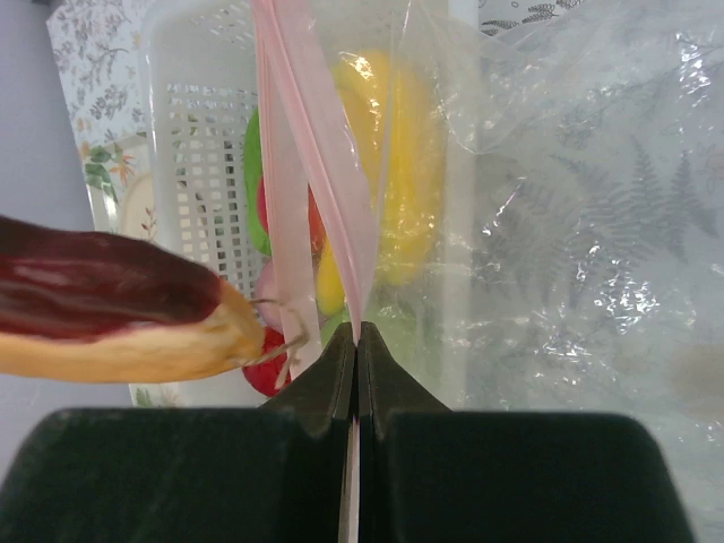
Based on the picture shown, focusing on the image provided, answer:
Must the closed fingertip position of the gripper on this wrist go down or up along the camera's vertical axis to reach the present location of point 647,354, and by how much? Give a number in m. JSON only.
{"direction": "down", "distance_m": 0.028}

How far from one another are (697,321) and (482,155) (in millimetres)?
160

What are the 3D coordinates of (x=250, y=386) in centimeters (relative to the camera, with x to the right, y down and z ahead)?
(-10.0, 9.8, 39.8)

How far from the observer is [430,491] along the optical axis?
0.099 ft

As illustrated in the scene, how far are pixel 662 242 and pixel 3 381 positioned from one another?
2.537 ft

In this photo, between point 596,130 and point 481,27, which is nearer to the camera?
point 596,130

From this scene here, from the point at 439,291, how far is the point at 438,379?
2.73 inches

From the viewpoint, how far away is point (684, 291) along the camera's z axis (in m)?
0.248

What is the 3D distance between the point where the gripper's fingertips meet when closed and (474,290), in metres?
0.192

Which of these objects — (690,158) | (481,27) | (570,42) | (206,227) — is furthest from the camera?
(206,227)

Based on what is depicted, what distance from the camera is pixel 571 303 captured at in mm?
285

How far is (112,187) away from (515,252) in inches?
21.53

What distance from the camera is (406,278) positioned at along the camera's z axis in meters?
0.333

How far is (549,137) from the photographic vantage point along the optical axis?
0.894 ft

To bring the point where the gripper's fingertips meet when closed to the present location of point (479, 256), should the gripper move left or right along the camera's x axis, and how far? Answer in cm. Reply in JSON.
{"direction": "right", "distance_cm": 8.4}

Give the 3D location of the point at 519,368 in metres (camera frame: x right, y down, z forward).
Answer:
(0.112, 0.065, 0.315)

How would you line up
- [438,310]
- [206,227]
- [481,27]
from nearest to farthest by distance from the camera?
[481,27] < [438,310] < [206,227]

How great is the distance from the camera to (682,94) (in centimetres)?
23.1

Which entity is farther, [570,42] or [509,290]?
[509,290]

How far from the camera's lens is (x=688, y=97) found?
0.229 m

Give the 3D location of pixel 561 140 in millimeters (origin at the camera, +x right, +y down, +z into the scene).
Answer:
(121, -83, 269)

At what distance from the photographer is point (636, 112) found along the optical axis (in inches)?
9.60

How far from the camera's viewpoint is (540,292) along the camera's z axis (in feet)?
0.970

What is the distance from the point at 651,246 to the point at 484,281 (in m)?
0.103

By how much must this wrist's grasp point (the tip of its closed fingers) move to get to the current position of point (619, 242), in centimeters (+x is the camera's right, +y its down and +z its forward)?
(15.4, -3.9, 11.2)

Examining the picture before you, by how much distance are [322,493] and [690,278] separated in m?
0.269
